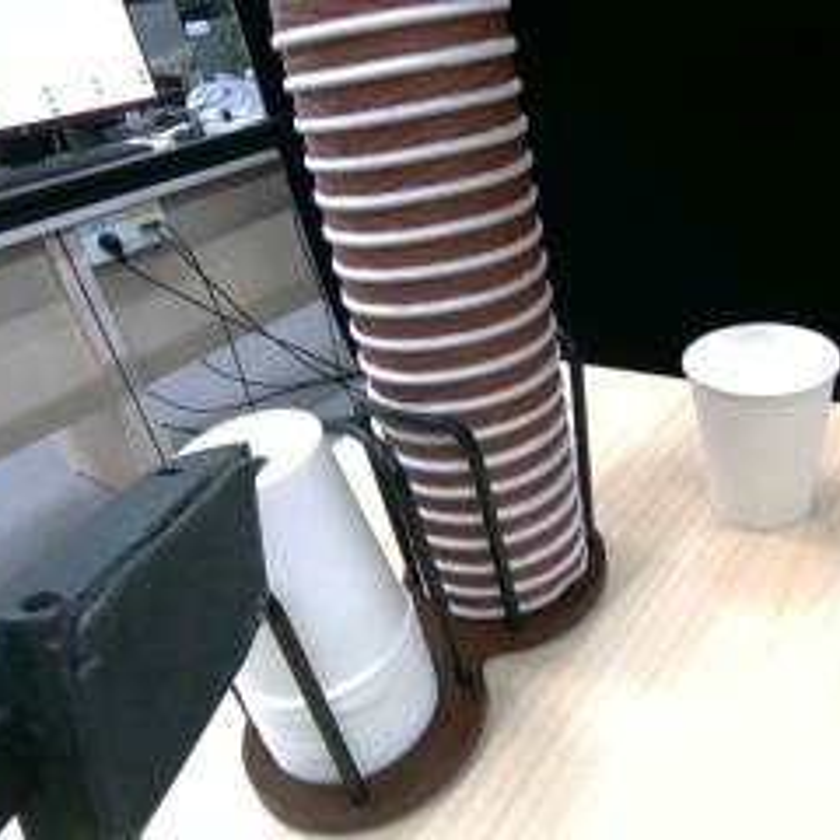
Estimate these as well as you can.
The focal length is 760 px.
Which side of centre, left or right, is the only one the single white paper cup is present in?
right

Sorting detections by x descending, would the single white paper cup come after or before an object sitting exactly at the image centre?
before

